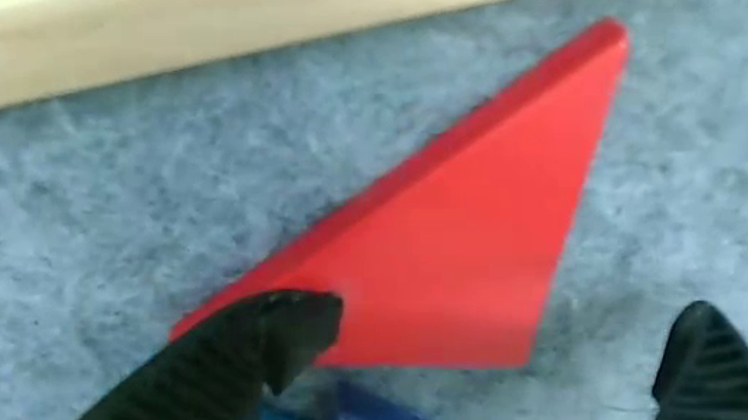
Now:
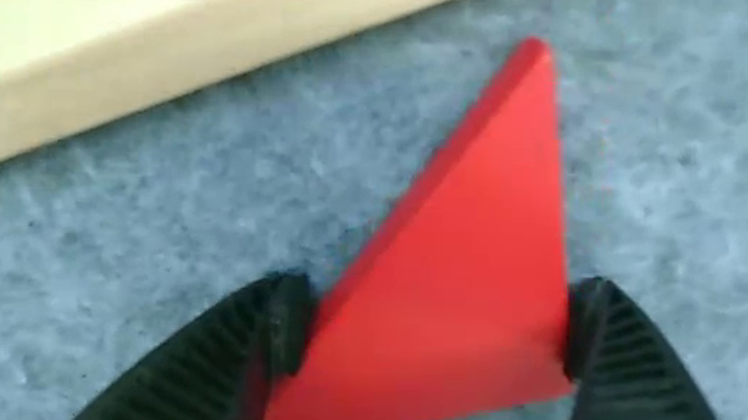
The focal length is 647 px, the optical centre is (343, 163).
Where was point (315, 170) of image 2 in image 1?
[309, 145]
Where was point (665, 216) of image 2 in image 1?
[633, 216]
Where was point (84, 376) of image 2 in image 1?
[36, 322]
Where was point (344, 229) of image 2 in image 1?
[328, 202]
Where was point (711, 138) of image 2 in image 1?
[693, 151]
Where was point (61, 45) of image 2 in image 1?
out of view
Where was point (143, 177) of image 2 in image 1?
[124, 136]
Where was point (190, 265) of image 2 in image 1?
[164, 226]
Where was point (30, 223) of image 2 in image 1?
out of view
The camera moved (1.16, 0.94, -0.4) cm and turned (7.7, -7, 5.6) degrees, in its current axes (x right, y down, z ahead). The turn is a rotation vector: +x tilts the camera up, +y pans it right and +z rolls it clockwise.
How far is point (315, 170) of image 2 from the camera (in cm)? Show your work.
In image 1: (309, 145)
Lens distortion: small
Without the rotation = (309, 145) rotated by (-7.7, 7, -5.6) degrees = (391, 232)
Parallax in x = 391 - 315 = 76 px
Pixels from centre = 391 - 343 = 48 px
Depth = (focal length * move right - pixels from centre * move ahead) / parallax = (647 * 1.16 - 48 * (-0.4)) / 76 = (750.52 - (-19.2)) / 76 = 769.72 / 76 = 10.1 cm
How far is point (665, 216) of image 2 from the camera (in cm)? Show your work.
In image 1: (633, 216)
Lens distortion: small
Without the rotation = (633, 216) rotated by (-7.7, 7, -5.6) degrees = (749, 276)
Parallax in x = 749 - 665 = 84 px
Pixels from centre = 749 - 343 = 406 px
Depth = (focal length * move right - pixels from centre * move ahead) / parallax = (647 * 1.16 - 406 * (-0.4)) / 84 = (750.52 - (-162.4)) / 84 = 912.92 / 84 = 10.9 cm
